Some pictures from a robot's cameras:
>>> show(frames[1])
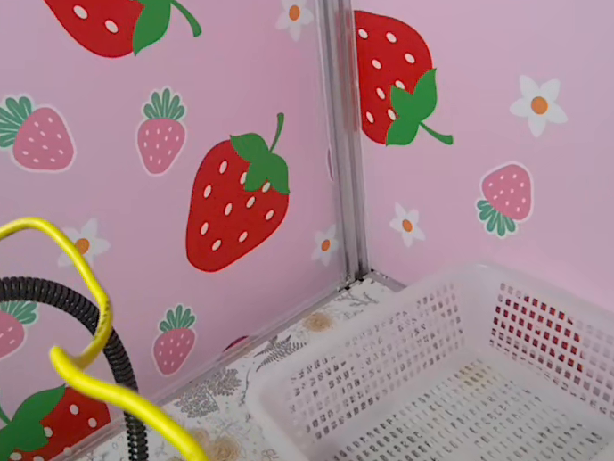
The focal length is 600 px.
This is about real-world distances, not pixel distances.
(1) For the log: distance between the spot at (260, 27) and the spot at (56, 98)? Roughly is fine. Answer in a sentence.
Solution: The straight-line distance between the spot at (260, 27) and the spot at (56, 98) is 28 centimeters.
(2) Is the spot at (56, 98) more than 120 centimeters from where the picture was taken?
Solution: No
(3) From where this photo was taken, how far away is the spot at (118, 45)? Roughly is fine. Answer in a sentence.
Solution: Along the camera's viewing axis, the spot at (118, 45) is 64 centimeters out.
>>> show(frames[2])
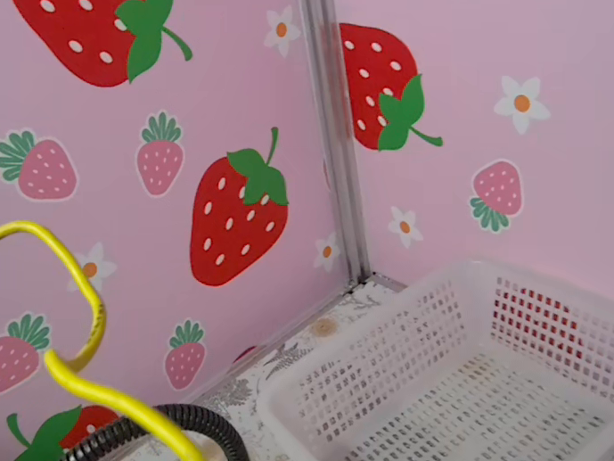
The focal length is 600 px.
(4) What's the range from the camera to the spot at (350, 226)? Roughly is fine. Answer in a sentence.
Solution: In this image, the depth of the spot at (350, 226) is roughly 95 centimeters.
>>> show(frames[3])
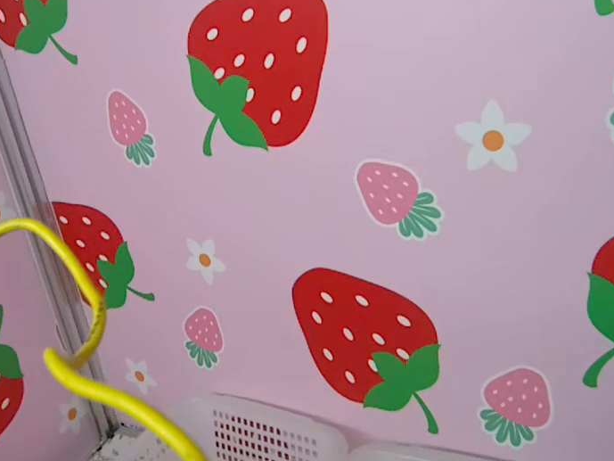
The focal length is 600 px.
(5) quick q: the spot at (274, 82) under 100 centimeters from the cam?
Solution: Yes
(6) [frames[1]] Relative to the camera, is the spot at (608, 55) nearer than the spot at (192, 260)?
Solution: Yes
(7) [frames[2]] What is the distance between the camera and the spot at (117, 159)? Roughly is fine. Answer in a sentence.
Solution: In camera coordinates, the spot at (117, 159) has a depth of 69 centimeters.
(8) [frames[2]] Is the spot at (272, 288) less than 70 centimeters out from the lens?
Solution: No
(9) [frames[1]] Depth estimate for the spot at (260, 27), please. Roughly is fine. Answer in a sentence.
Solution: Looking through the camera, the spot at (260, 27) is about 76 centimeters away.
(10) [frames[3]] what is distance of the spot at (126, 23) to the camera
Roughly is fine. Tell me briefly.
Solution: The depth of the spot at (126, 23) is 69 centimeters.
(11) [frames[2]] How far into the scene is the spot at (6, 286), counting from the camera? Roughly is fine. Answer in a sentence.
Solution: As far as I can tell, the spot at (6, 286) is 64 centimeters from the camera.
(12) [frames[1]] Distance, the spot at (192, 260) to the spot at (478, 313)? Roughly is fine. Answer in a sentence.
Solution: As the crow flies, the spot at (192, 260) to the spot at (478, 313) is 36 centimeters.
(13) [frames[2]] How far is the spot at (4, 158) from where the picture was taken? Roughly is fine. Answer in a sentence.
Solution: Relative to the camera, the spot at (4, 158) sits at a depth of 61 centimeters.
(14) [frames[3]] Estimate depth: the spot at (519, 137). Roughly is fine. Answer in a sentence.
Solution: From the lens, the spot at (519, 137) is about 56 centimeters away.
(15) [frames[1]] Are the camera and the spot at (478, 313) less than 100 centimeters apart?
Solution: Yes
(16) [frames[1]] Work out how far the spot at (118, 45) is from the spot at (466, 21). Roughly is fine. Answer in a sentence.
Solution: As the crow flies, the spot at (118, 45) to the spot at (466, 21) is 39 centimeters.
